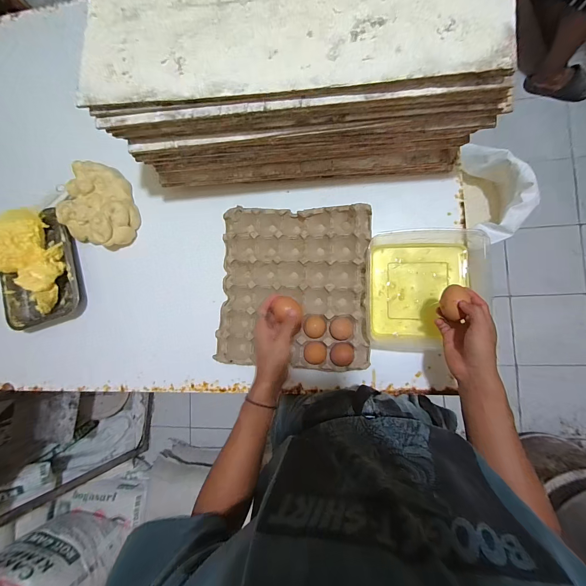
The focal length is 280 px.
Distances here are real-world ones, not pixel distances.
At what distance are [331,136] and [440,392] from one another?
1.609ft

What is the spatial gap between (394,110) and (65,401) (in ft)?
4.974

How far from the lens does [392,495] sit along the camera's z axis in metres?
0.263

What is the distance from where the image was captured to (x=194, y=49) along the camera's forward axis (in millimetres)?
398

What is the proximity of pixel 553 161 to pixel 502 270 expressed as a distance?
0.509m

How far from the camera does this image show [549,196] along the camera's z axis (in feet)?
4.084

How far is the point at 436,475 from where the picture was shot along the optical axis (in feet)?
0.975

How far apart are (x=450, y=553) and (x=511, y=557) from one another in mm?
47

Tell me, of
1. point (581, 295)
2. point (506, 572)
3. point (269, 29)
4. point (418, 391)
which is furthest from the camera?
point (581, 295)

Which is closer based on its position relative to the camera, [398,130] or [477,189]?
[398,130]

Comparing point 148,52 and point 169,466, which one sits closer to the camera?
point 148,52

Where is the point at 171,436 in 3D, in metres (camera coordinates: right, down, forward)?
(-0.616, 0.728, 1.445)

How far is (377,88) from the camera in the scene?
36.4 cm

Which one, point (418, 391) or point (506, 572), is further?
point (418, 391)

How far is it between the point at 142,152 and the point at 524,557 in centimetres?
66.9

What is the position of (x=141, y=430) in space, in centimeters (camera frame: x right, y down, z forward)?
(-77.6, 70.5, 146.1)

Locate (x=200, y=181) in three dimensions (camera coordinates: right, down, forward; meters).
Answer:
(-0.194, -0.234, 0.596)

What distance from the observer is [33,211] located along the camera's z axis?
26.52 inches

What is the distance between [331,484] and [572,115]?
69.33 inches

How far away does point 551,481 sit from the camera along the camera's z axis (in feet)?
2.949

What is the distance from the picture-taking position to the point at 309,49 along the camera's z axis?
37.1 centimetres

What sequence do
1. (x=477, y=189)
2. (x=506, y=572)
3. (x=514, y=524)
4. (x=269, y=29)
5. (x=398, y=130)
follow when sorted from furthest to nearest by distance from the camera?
1. (x=477, y=189)
2. (x=398, y=130)
3. (x=269, y=29)
4. (x=514, y=524)
5. (x=506, y=572)

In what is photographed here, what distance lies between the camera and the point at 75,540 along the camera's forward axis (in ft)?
3.611
